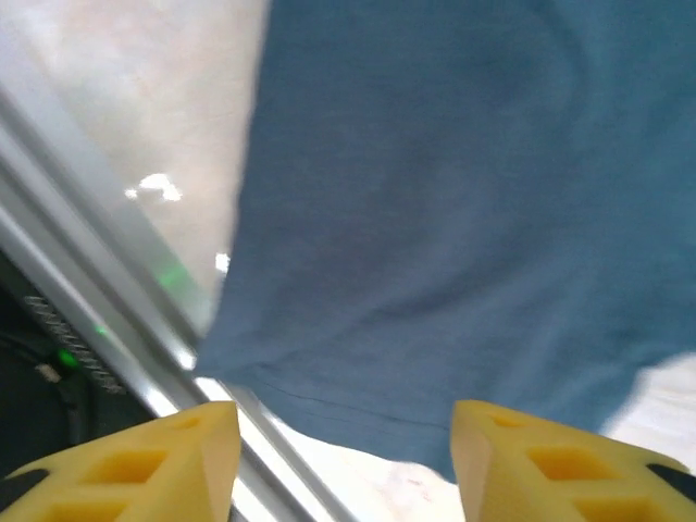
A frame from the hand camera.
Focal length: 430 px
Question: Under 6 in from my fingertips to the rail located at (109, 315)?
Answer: yes

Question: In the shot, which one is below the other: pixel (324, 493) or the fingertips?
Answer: Pixel (324, 493) appears below the fingertips in the shot.

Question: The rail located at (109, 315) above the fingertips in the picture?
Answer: Yes.

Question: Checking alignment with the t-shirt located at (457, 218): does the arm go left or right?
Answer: For the t-shirt located at (457, 218), it's right.

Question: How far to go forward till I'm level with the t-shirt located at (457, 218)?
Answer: 7.7 cm or so.

